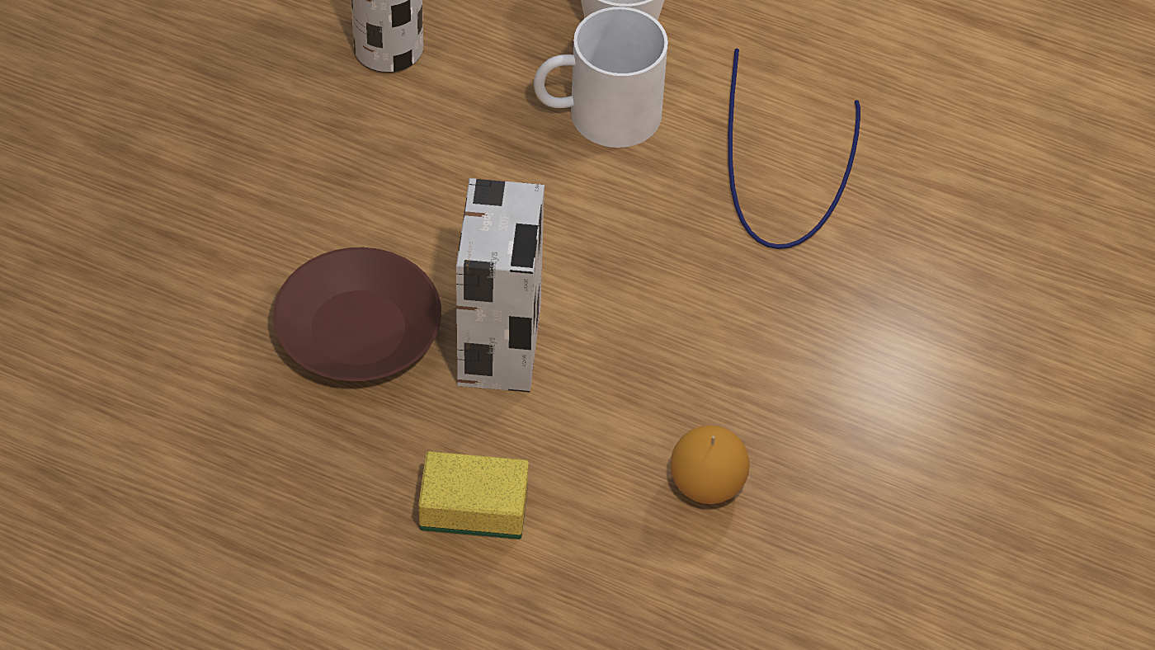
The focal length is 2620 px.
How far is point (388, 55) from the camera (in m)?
2.45
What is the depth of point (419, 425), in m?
2.24
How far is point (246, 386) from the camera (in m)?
2.26
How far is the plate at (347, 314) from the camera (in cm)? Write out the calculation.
True size ≈ 14.5 cm
Edge pixels: (273, 314), (440, 314)
Apparent size = 440 - 273 = 167 px
Depth = focal length × true size / apparent size = 2620 × 14.5 / 167 = 227.5 cm
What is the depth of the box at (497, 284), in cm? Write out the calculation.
True size ≈ 6.9 cm
Edge pixels: (456, 284), (540, 286)
Apparent size = √((540 - 456)² + (286 - 284)²) = 84 px
Depth = focal length × true size / apparent size = 2620 × 6.9 / 84 = 215.2 cm
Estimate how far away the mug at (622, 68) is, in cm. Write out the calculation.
True size ≈ 12.4 cm
Edge pixels: (575, 127), (659, 23)
Apparent size = √((659 - 575)² + (127 - 23)²) = 134 px
Depth = focal length × true size / apparent size = 2620 × 12.4 / 134 = 242.4 cm
